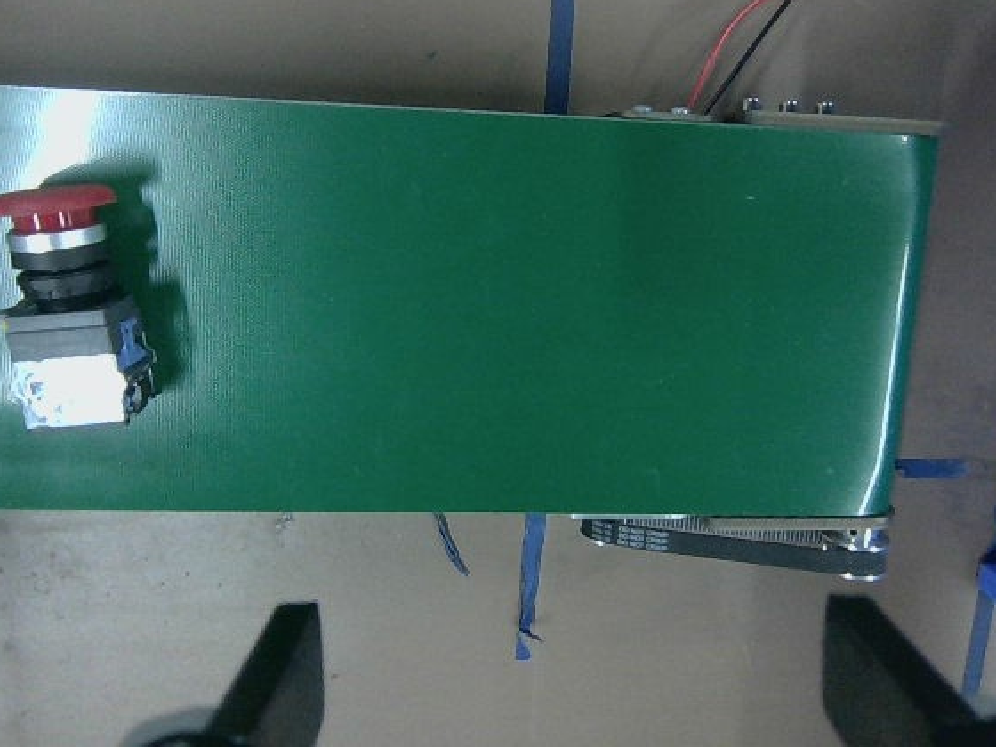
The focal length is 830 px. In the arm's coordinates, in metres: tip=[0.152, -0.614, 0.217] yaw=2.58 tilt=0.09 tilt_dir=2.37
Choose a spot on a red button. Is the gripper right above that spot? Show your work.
Red button: pixel (47, 208)
Going straight down, the gripper lands at: (503, 421)
Offset right in the image ~ -0.148 m
Offset up in the image ~ 0.083 m
Image right, in the arm's axes = (cos(yaw), sin(yaw)) = (cos(2.58), sin(2.58)) = (-0.846, 0.533)
Image up, in the arm's axes = (-sin(yaw), cos(yaw)) = (-0.533, -0.846)
Move = offset right * image right + offset up * image up = -0.148 * (-0.846, 0.533) + 0.083 * (-0.533, -0.846) = (0.081, -0.149) m
Target = tip + move = (0.152, -0.614) + (0.081, -0.149) = (0.233, -0.763) m
Distance to move = sqrt(0.081**2 + (-0.149)**2) = 0.170 m
Lined up (within 0.02 m)? 0.170 >= 0.02, so no
